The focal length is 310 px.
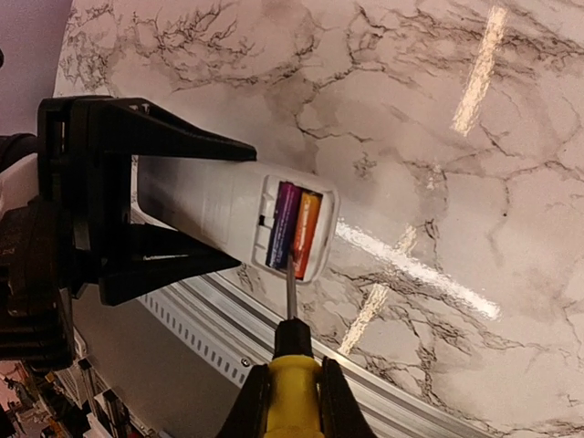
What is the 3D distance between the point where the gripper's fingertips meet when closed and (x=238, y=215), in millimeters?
84

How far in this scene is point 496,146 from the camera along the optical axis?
0.16 m

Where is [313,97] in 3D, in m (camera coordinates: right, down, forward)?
(0.020, -0.084, 0.211)

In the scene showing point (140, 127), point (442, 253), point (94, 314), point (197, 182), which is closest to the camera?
point (140, 127)

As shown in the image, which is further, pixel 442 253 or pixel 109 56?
pixel 109 56

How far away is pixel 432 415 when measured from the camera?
8.28 inches

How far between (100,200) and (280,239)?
0.09 m

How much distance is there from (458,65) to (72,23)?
56.3cm

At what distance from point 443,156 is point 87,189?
195mm

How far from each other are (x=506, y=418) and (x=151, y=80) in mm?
463

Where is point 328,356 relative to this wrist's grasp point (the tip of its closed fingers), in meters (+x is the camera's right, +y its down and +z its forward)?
(0.035, 0.068, 0.157)

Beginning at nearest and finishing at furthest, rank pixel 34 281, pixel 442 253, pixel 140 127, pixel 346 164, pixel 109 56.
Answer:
pixel 34 281, pixel 140 127, pixel 442 253, pixel 346 164, pixel 109 56

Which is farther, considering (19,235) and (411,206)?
(411,206)

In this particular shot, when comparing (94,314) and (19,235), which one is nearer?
(19,235)

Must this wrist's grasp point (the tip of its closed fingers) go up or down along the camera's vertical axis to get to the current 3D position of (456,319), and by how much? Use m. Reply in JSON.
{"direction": "down", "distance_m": 0.021}

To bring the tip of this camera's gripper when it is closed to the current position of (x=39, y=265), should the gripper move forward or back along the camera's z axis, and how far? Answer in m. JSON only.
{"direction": "back", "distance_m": 0.036}

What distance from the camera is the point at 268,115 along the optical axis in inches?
9.13

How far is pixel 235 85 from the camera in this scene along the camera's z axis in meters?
0.24

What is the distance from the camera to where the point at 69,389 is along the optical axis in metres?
1.02

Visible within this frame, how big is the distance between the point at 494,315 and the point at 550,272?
49 mm

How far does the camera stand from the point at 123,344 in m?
0.45

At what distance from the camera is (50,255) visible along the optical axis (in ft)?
0.21

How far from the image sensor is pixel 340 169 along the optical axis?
21.3 cm

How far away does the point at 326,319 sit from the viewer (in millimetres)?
243

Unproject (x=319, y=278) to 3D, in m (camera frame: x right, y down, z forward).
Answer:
(0.027, 0.048, 0.239)

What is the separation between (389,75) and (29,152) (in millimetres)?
213

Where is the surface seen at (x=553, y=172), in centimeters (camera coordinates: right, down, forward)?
(16.2, -2.7, 14.1)
